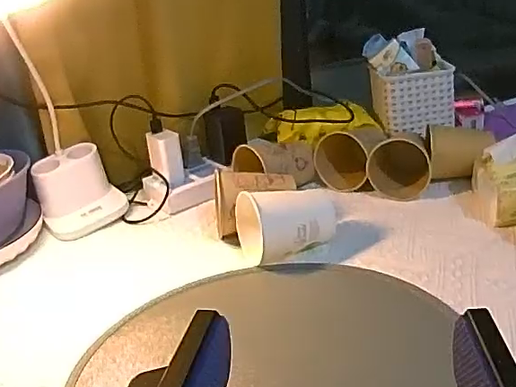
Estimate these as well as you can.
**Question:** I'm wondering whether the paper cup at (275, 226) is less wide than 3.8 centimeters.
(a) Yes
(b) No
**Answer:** (b)

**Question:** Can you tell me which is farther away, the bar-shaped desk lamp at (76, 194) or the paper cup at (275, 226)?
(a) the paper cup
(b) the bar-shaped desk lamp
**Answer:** (b)

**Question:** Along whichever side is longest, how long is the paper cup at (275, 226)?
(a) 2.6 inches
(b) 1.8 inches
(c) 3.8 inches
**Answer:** (c)

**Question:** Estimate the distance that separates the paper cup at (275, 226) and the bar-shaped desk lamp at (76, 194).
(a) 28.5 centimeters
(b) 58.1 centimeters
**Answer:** (a)

